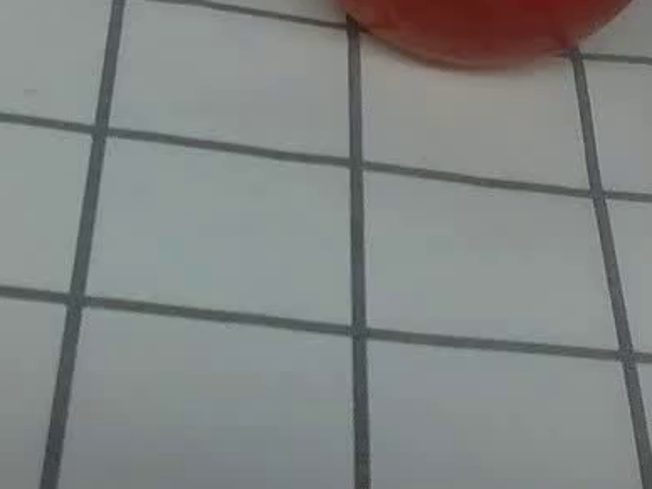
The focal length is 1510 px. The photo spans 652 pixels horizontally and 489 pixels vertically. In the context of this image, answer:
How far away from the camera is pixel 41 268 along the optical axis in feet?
0.812

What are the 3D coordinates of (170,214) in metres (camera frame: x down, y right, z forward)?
(-0.005, -0.027, 0.261)

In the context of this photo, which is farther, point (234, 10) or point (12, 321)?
point (234, 10)

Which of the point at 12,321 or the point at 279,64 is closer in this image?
the point at 12,321

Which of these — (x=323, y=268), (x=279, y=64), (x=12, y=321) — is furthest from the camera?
(x=279, y=64)

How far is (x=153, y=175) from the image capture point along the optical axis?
0.265 m

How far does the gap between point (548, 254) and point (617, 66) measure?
5.9 centimetres

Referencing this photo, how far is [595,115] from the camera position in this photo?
0.990 ft

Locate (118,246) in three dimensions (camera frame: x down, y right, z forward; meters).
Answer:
(0.000, -0.035, 0.254)

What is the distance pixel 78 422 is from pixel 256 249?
0.047m

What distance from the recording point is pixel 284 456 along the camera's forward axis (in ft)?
0.768

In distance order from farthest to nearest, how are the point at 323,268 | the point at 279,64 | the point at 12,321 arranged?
the point at 279,64, the point at 323,268, the point at 12,321

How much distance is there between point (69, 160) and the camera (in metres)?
0.263

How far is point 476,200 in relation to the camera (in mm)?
278

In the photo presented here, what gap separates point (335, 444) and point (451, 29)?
3.36 inches

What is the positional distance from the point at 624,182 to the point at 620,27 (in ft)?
0.152

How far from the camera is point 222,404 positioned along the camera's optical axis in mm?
238

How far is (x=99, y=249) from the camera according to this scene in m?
0.253

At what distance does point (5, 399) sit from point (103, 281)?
27 mm

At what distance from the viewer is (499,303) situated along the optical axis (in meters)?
0.264

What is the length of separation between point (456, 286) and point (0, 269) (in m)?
0.077

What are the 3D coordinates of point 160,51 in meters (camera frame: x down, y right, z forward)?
(-0.037, -0.031, 0.286)
